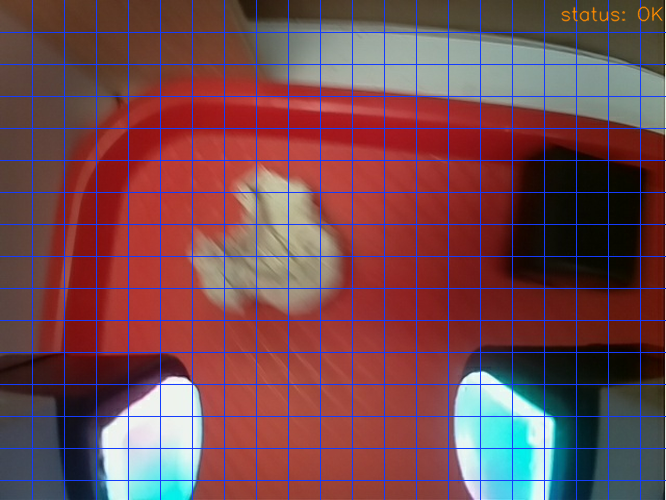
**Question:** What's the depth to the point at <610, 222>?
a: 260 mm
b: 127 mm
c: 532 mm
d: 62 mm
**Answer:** b

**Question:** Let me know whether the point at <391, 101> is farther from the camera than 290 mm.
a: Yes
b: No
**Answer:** b

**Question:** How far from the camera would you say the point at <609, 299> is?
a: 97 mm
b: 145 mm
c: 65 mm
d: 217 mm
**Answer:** b

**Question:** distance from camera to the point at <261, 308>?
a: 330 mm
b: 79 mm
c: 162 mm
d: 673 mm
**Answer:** c

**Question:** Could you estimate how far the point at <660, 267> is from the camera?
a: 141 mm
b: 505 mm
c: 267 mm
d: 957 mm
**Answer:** a

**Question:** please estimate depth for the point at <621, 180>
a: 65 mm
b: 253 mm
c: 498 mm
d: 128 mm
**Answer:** d

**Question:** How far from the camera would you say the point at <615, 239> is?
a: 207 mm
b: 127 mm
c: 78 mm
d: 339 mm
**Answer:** b

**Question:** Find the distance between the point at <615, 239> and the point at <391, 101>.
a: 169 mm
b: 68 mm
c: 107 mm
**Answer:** c

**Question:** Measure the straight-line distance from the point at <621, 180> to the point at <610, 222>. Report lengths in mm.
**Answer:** 19 mm.

